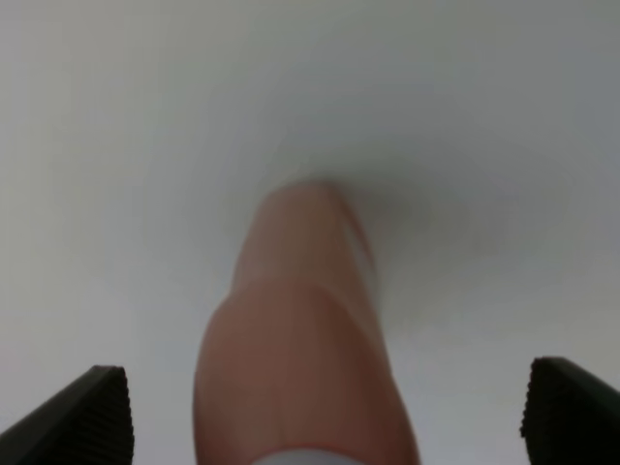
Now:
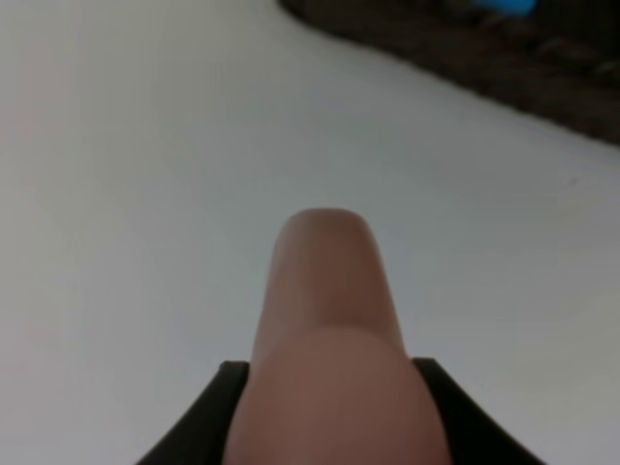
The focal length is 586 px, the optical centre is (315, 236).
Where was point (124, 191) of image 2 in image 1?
[144, 28]
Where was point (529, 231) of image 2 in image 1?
out of view
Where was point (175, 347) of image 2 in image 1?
[228, 287]
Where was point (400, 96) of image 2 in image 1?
out of view
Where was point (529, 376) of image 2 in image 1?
out of view
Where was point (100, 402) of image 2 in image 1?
[120, 352]
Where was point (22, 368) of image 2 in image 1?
[8, 297]
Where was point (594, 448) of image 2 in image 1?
out of view
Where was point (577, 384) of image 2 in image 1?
out of view
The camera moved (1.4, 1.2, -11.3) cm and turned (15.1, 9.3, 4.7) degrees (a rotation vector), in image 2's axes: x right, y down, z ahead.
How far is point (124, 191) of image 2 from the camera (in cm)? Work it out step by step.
In image 1: (144, 28)
Lens distortion: small
With the camera's turn undone = (144, 28) rotated by (-15.1, -9.3, -4.7) degrees = (36, 201)
Shift in x = 36 - 124 = -88 px
Pixels from centre = 36 - 315 = -279 px
Depth = (focal length · move right - pixels from centre · move ahead) / shift = (586 · 1.4 - (-279) · (-11.3)) / (-88) = (820.4 - 3152.7) / (-88) = -2332.3 / (-88) = 26.5 cm
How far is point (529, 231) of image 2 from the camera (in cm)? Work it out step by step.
In image 1: out of view, so can't triangulate
Depth by eye ≈ 29.3 cm
